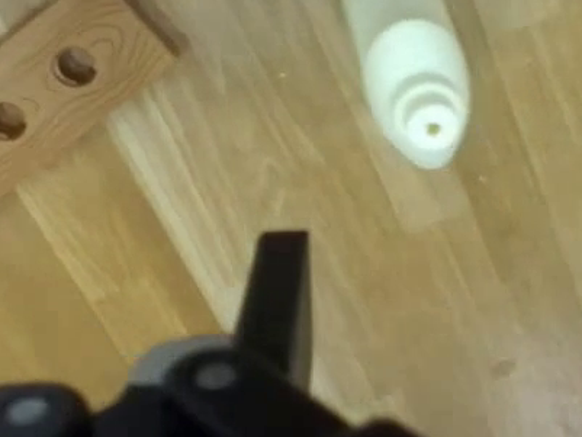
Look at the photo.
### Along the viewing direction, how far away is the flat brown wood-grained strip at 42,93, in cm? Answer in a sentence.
Relative to the camera, the flat brown wood-grained strip at 42,93 sits at a depth of 35.0 cm.

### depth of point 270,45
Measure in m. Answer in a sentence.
The camera sees point 270,45 at a depth of 0.351 m.

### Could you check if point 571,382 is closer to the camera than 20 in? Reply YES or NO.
YES.

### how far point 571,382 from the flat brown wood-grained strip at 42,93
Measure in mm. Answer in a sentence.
The 3D distance between point 571,382 and the flat brown wood-grained strip at 42,93 comes to 232 mm.

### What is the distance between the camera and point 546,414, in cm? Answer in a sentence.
Looking through the camera, point 546,414 is about 43.3 cm away.

